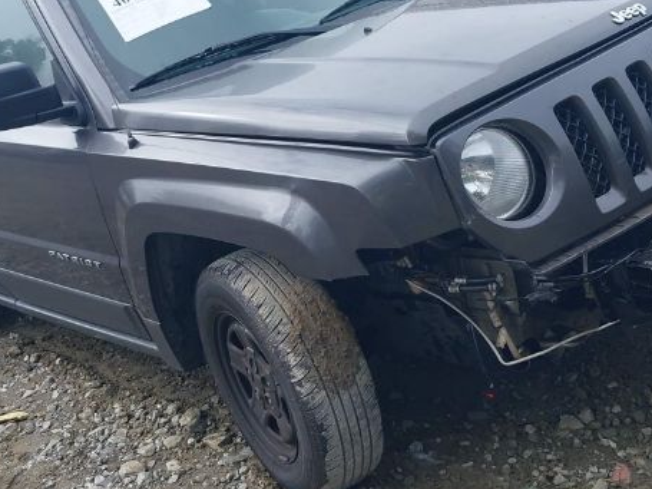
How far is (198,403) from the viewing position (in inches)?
144

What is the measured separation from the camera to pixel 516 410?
312 cm

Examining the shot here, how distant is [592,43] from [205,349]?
4.89ft

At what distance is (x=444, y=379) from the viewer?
3.39 metres

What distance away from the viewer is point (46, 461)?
3.57m

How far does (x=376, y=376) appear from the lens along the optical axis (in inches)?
138

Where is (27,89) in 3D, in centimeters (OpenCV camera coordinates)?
(-93, -48, 287)

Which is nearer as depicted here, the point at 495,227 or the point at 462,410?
the point at 495,227

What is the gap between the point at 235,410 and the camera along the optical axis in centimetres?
308

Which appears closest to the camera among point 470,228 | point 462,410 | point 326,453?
point 470,228

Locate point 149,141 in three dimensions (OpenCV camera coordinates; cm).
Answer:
(-53, -31, 277)

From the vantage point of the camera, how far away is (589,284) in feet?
7.77

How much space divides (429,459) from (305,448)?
1.66 ft

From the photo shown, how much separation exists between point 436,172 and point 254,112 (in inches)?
23.5

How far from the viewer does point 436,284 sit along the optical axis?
7.92 feet

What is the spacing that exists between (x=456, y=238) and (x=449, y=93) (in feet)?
1.18

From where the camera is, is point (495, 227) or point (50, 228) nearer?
point (495, 227)

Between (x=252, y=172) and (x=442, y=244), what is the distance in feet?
1.74

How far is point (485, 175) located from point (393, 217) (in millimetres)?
270

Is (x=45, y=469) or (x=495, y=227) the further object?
(x=45, y=469)

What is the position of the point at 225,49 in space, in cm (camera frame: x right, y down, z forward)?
(-33, -63, 300)

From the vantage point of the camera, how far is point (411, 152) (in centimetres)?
218

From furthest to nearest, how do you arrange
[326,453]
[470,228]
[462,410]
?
[462,410]
[326,453]
[470,228]
